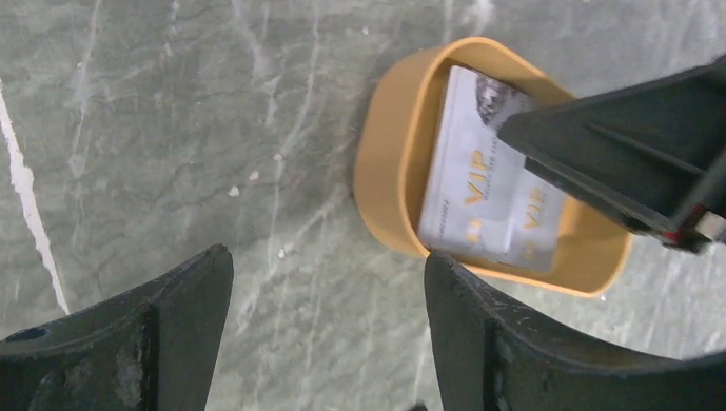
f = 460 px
Of the two, point (158, 67) and point (97, 372), the one nearest the camera is point (97, 372).
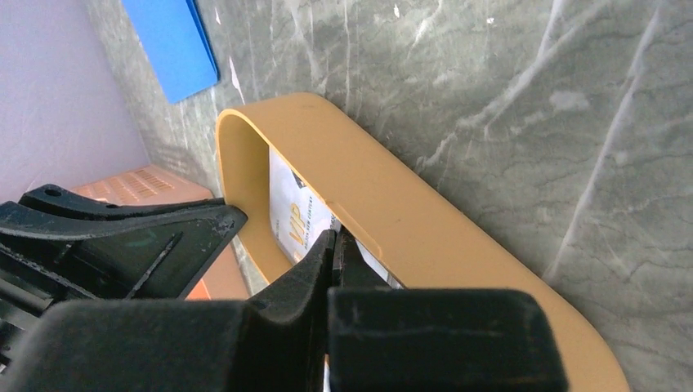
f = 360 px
Of the two, point (531, 33) and point (470, 313), the one nearest the camera is point (470, 313).
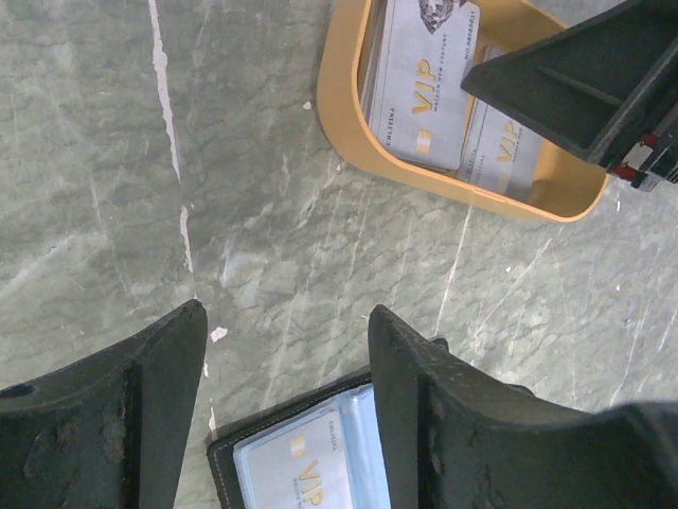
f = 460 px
Of the two, point (467, 47) and point (492, 367), the one nearest the camera is point (467, 47).
